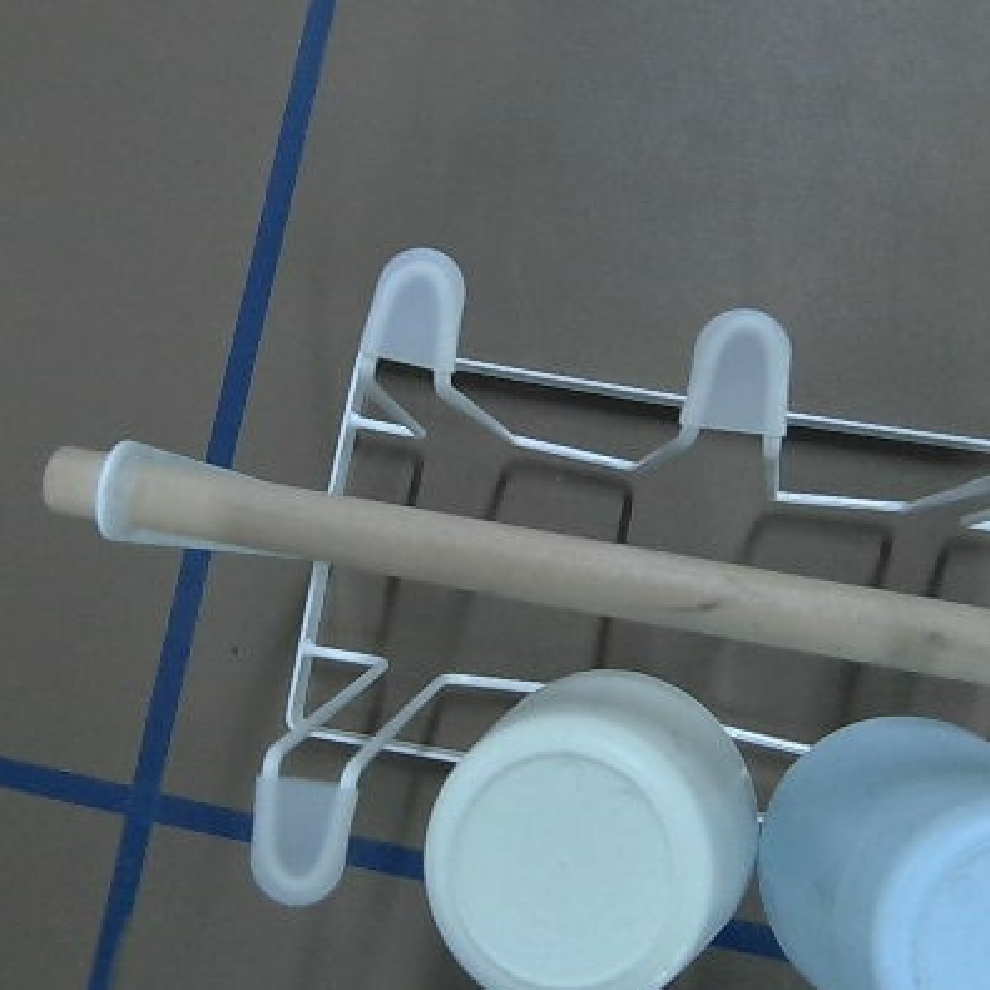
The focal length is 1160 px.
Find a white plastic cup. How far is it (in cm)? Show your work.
Location: (592, 830)
Endpoints: (483, 737), (697, 951)
Span in the image = √((697 - 483)² + (951 - 737)²) = 303 px
Physical span ≈ 5.7 cm
Depth = focal length · physical span / span in the image = 1160 · 5.7 / 303 = 21.8 cm
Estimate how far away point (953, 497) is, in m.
0.374
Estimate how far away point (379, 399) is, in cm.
39.7
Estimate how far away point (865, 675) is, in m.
0.374
